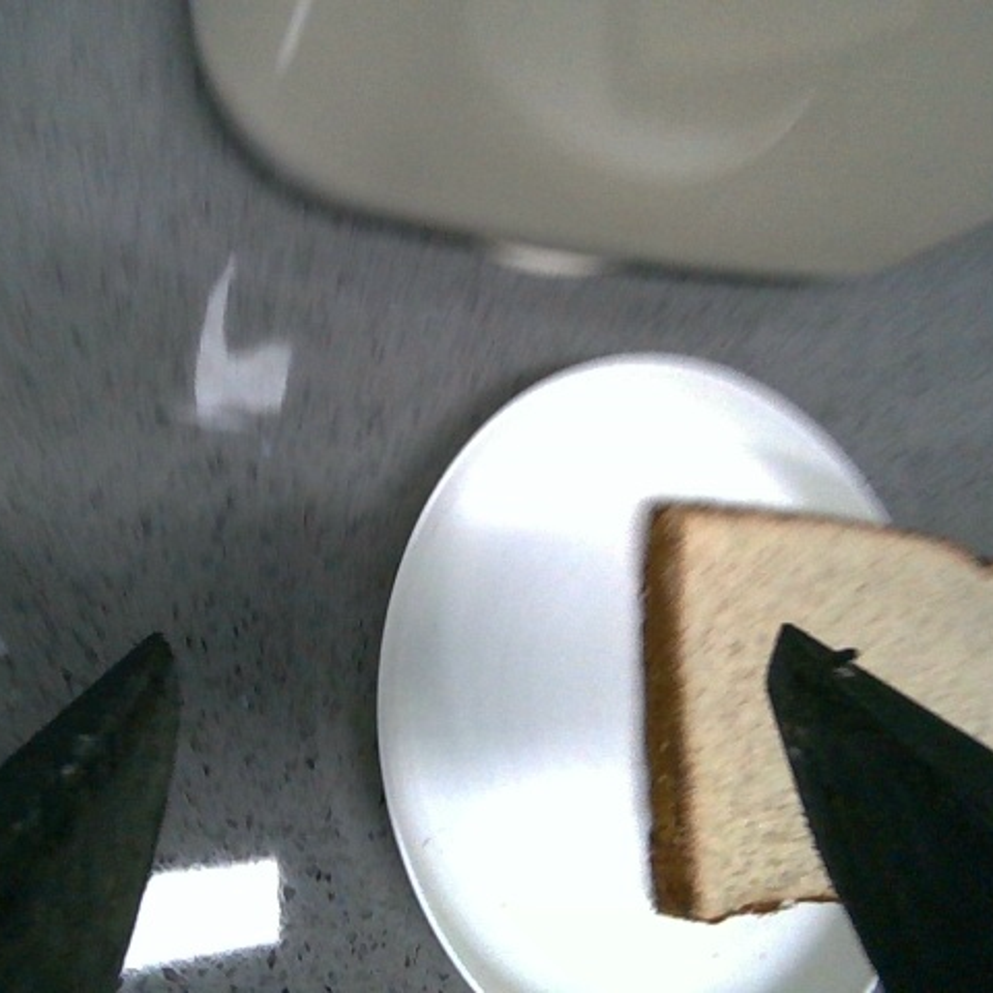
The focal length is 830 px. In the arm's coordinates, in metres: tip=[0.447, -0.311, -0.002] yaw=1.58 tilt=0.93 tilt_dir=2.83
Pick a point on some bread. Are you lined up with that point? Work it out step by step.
Bread: at (950, 625)
Going straight down, the gripper lands at: (259, 716)
Gap right in the picture ≈ 0.199 m
Gap up in the picture ≈ 0.034 m
Picture right, in the arm's axes = (cos(yaw), sin(yaw)) = (cos(1.58), sin(1.58)) = (-0.009, 1.000)
Picture up, in the arm's axes = (-sin(yaw), cos(yaw)) = (-1.000, -0.009)
Move = gap right × picture right + gap up × picture up = 0.199 × (-0.009, 1.000) + 0.034 × (-1.000, -0.009) = (-0.036, 0.199) m
New position = tip + move = (0.447, -0.311) + (-0.036, 0.199) = (0.411, -0.112) m
Distance to move = √((-0.036)² + 0.199²) = 0.202 m
Lined up (within 0.02 m)? 0.202 ≥ 0.02, so no
